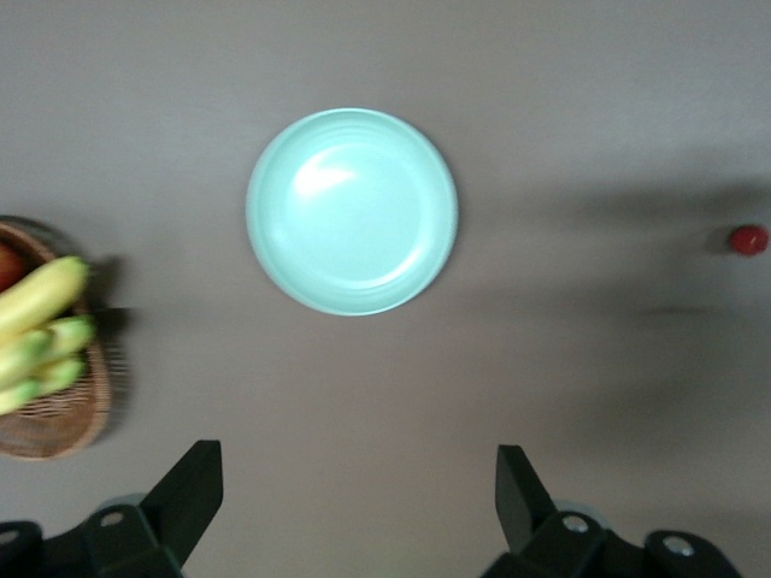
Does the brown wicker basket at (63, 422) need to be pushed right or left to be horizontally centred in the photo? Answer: right
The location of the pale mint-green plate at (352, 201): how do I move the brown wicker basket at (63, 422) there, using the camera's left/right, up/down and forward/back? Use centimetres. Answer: right: 34.5 cm / up: 24.2 cm / back: 7.5 cm
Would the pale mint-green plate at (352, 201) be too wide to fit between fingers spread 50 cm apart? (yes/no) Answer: no
